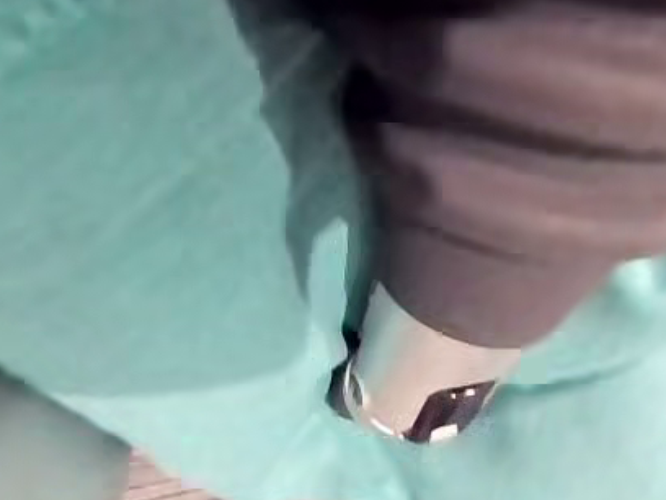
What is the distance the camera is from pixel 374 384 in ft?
0.316

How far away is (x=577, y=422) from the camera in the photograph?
101 mm

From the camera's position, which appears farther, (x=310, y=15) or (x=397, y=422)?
(x=397, y=422)

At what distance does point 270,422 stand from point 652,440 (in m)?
0.076

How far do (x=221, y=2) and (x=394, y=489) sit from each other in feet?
0.370

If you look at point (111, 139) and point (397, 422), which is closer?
point (111, 139)

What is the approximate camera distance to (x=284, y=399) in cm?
9.8

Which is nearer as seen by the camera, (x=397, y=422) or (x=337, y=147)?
(x=337, y=147)

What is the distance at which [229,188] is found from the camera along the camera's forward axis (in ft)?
0.239

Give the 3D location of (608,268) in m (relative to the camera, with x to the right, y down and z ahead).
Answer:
(0.041, 0.003, 0.073)

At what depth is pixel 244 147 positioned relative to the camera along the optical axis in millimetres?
71

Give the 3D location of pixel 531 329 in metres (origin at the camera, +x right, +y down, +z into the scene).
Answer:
(0.032, 0.013, 0.079)

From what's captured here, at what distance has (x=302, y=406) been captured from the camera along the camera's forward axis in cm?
10.1

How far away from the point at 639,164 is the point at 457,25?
0.099 feet

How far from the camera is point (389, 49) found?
0.059 metres

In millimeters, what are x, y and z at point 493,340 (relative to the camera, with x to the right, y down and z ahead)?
(26, 15, 81)

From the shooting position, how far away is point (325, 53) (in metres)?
0.069

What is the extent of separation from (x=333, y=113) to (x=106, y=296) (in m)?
0.042

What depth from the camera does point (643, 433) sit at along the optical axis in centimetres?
9.9

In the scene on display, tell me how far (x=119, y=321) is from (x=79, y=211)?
0.019 metres
